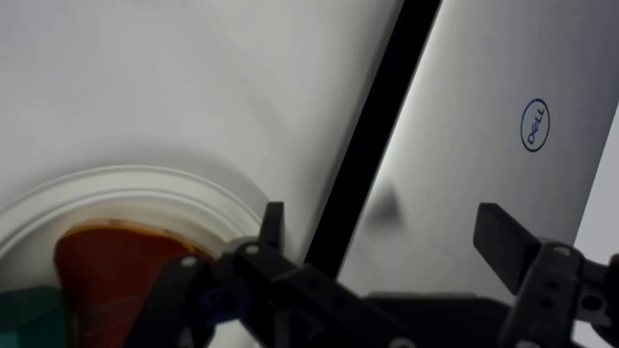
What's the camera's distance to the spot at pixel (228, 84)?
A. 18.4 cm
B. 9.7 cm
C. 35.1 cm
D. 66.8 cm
A. 18.4 cm
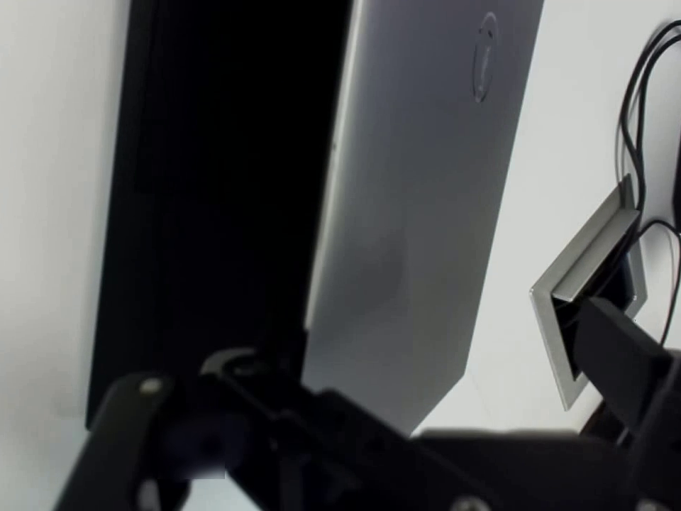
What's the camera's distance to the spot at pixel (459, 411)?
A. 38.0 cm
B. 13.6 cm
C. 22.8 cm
A. 38.0 cm
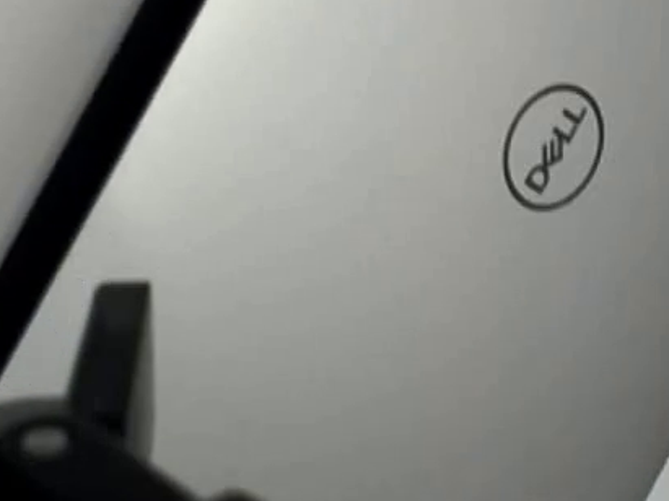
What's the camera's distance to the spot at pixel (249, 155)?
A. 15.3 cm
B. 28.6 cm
B. 28.6 cm
